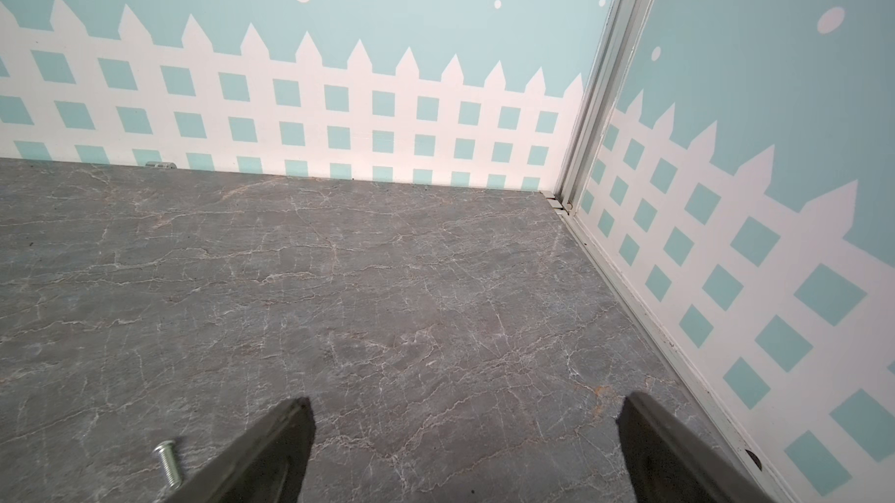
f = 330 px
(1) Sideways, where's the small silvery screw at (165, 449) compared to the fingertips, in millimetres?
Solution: 163 millimetres to the left
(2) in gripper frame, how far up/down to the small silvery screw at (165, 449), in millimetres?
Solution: 89 millimetres down
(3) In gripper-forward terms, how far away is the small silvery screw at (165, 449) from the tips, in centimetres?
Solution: 4.7 centimetres
